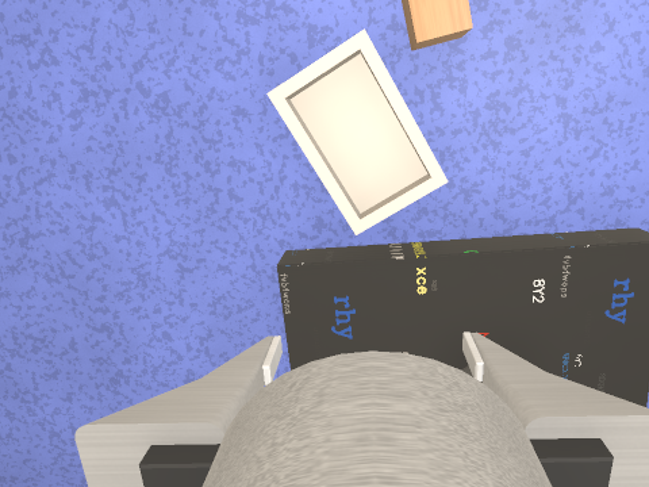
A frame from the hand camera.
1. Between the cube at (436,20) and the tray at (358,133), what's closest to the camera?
The cube.
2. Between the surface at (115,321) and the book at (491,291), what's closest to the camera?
The book at (491,291).
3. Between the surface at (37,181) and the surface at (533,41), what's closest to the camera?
The surface at (533,41).
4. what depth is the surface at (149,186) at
12.3 in.
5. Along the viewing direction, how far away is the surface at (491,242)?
11.2 in.
